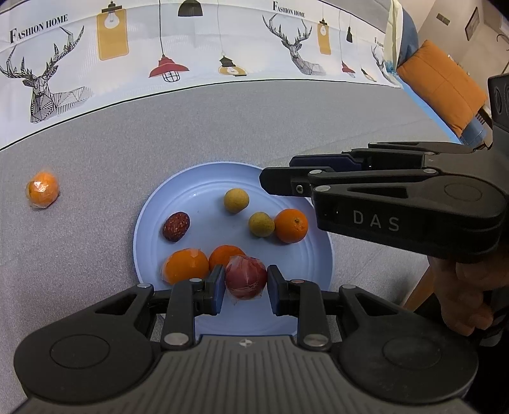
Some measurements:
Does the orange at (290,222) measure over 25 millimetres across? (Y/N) Y
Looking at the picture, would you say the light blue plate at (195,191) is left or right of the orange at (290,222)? left
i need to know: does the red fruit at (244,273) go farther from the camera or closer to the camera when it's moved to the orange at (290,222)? farther
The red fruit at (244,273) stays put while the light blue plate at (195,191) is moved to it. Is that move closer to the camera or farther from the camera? closer
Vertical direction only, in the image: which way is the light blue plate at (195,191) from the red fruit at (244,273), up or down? up
